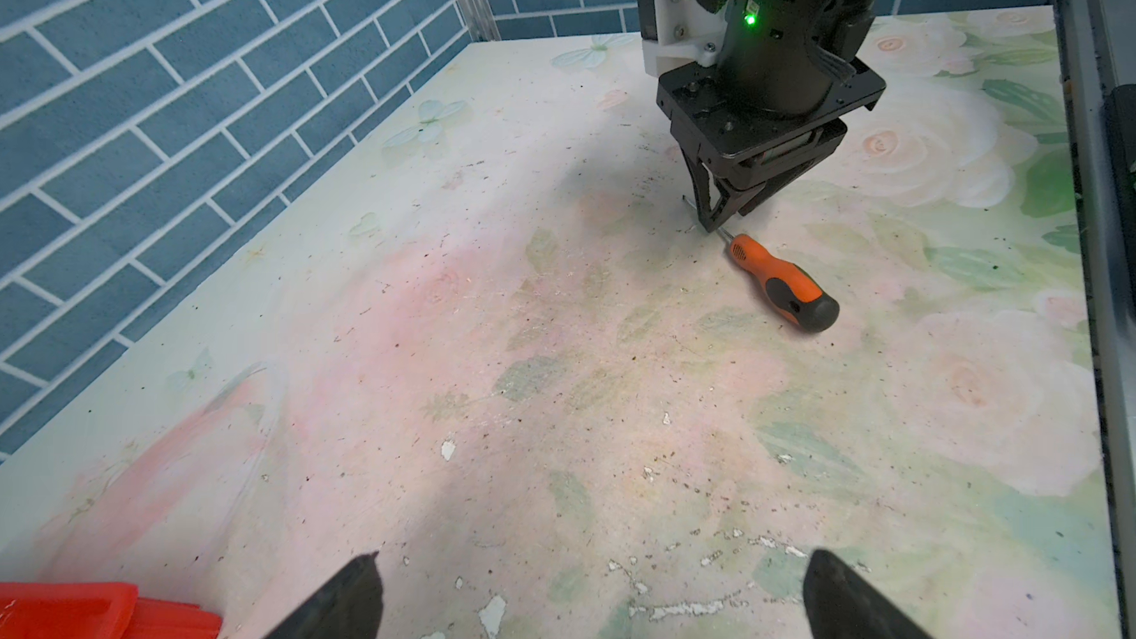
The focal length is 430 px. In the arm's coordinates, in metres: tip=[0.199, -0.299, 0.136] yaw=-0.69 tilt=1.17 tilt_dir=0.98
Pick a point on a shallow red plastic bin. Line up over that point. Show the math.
Shallow red plastic bin: pixel (87, 626)
Going straight down, the gripper lands at: (653, 629)
Gap right in the image ≈ -0.266 m
Gap up in the image ≈ 0.006 m
Image right, in the arm's axes = (cos(yaw), sin(yaw)) = (cos(-0.69), sin(-0.69)) = (0.771, -0.637)
Image up, in the arm's axes = (-sin(yaw), cos(yaw)) = (0.637, 0.771)
Move = gap right · image right + gap up · image up = -0.266 · (0.771, -0.637) + 0.006 · (0.637, 0.771) = (-0.201, 0.174) m
Target = tip + move = (0.199, -0.299) + (-0.201, 0.174) = (-0.002, -0.125) m
Length of the move = √((-0.201)² + 0.174²) = 0.266 m
Lined up before moving (within 0.02 m)? 0.266 ≥ 0.02, so no
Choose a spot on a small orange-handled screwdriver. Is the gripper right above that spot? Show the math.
Small orange-handled screwdriver: pixel (798, 296)
Going straight down, the gripper lands at: (653, 629)
Gap right in the image ≈ 0.100 m
Gap up in the image ≈ 0.140 m
Image right, in the arm's axes = (cos(yaw), sin(yaw)) = (cos(-0.69), sin(-0.69)) = (0.771, -0.637)
Image up, in the arm's axes = (-sin(yaw), cos(yaw)) = (0.637, 0.771)
Move = gap right · image right + gap up · image up = 0.100 · (0.771, -0.637) + 0.140 · (0.637, 0.771) = (0.166, 0.044) m
Target = tip + move = (0.199, -0.299) + (0.166, 0.044) = (0.365, -0.255) m
Length of the move = √(0.166² + 0.044²) = 0.172 m
Lined up (within 0.02 m)? 0.172 ≥ 0.02, so no
